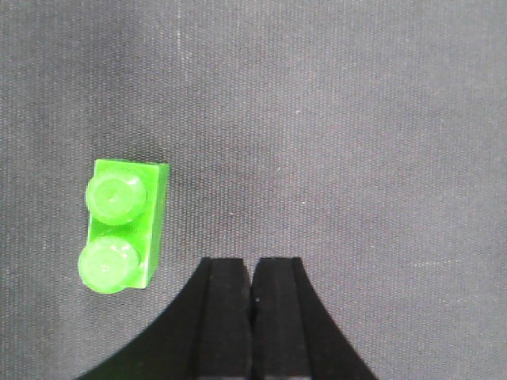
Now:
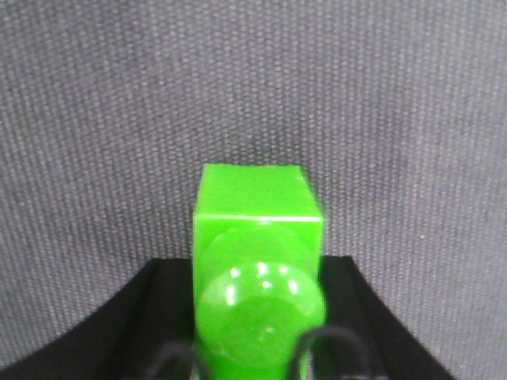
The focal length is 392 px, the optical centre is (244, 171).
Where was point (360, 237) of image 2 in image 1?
[201, 205]
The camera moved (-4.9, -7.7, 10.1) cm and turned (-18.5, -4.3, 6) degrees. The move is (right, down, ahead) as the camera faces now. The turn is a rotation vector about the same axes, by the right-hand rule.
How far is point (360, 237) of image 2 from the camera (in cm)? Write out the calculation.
Match in image 1: (201, 205)
Lens distortion: small
Without the rotation = (201, 205) rotated by (18.5, 4.3, -6) degrees = (227, 80)
Parallax in y = 80 - 237 = -157 px
Pixels from centre = 80 - 171 = -91 px
Depth = (focal length × move down - pixels from centre × move ahead) / parallax = (392 × (-7.7) - (-91) × 10.1) / (-157) = (-3018.4 - (-919.1)) / (-157) = -2099.3 / (-157) = 13.4 cm
